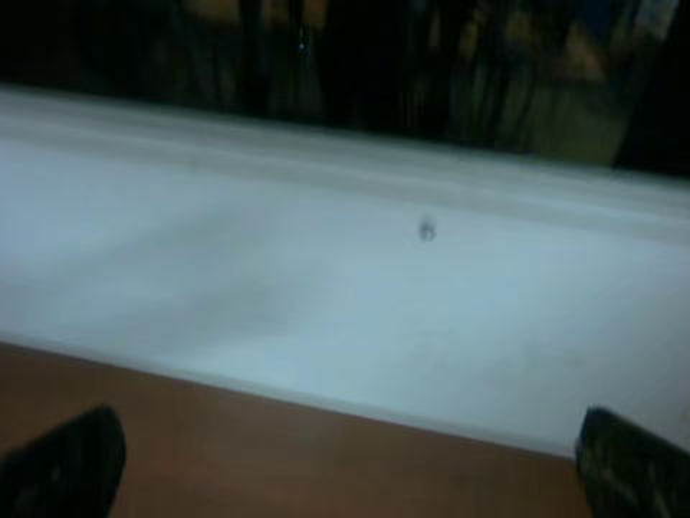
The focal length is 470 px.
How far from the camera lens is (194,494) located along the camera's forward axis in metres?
0.574

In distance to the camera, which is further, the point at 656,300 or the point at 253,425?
the point at 253,425

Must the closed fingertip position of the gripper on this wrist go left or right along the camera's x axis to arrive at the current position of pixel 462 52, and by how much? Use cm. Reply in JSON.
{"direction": "right", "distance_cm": 10.3}

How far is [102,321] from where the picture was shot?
0.657 m

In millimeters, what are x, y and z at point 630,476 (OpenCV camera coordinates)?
(47, 36, 76)

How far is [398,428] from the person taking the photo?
0.664 m

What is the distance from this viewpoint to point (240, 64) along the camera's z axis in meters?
0.463

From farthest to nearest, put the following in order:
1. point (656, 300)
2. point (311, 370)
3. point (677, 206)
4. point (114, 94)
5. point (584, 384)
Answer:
point (311, 370)
point (584, 384)
point (114, 94)
point (656, 300)
point (677, 206)

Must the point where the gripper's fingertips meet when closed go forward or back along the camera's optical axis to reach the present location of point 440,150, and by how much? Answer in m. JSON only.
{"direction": "forward", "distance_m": 0.351}

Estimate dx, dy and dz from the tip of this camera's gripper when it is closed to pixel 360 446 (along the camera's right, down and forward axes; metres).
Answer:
(0.019, 0.222, 0.542)

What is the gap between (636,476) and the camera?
0.074 metres

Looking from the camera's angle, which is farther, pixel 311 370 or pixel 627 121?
pixel 311 370

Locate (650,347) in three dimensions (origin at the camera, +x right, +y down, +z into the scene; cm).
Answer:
(33.0, 9.6, 49.5)

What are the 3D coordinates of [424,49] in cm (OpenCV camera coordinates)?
(7.2, -18.9, 41.8)

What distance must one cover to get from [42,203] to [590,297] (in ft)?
1.993

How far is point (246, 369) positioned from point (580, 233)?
0.463 m

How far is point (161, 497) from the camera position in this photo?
0.568m

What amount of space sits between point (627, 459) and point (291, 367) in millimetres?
587

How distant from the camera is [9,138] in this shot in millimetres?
485

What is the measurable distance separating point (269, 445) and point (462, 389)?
0.880 ft

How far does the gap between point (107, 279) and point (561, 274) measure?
0.537 metres

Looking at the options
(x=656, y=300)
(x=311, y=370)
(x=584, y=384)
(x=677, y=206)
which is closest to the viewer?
(x=677, y=206)

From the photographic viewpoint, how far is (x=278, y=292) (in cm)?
55.0

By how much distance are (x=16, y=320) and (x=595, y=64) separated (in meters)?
0.810

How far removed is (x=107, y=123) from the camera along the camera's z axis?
477 millimetres

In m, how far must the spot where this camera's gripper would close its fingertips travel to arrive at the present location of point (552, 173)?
0.392

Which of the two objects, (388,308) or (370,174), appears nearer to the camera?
(370,174)
